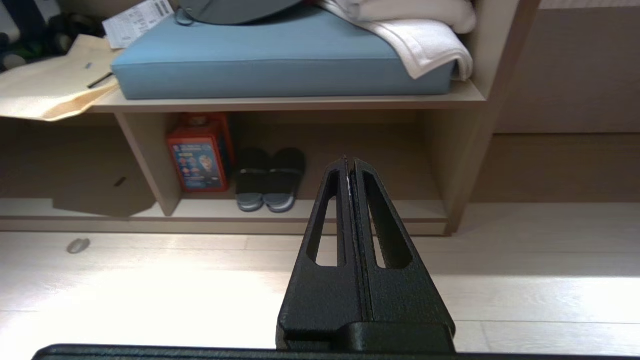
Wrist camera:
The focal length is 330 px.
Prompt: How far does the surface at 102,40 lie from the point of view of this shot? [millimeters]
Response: 957

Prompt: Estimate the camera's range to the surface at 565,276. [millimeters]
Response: 826

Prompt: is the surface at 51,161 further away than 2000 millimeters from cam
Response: No

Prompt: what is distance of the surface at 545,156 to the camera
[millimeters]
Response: 1179

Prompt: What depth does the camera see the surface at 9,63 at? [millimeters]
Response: 811

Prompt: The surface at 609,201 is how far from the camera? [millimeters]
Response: 1009

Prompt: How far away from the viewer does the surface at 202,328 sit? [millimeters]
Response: 755

